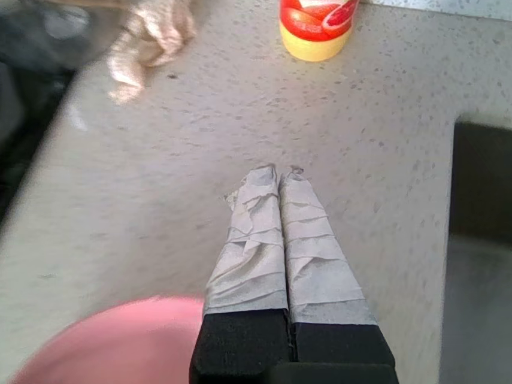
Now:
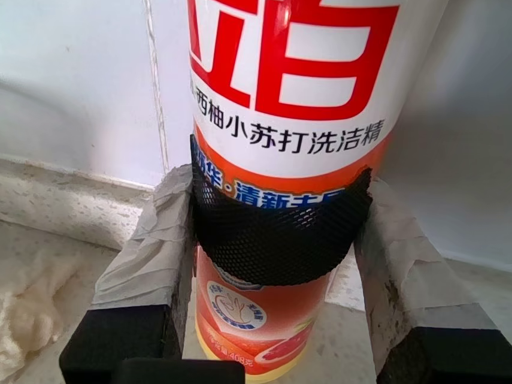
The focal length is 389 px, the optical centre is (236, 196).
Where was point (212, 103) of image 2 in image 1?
out of view
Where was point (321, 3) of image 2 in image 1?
out of view
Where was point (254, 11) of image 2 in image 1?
out of view
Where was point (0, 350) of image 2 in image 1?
[169, 35]
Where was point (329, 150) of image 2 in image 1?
out of view
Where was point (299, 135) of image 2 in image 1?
out of view
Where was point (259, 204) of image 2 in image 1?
out of view
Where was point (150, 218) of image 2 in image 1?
out of view
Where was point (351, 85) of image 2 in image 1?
out of view
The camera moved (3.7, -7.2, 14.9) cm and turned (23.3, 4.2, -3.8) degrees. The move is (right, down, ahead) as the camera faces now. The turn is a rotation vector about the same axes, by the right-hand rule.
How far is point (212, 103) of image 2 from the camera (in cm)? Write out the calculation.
Same point in image 1: out of view, so can't triangulate
Depth ≈ 8.6 cm
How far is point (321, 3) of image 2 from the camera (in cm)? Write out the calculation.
Same point in image 1: out of view, so can't triangulate
Depth ≈ 6.4 cm
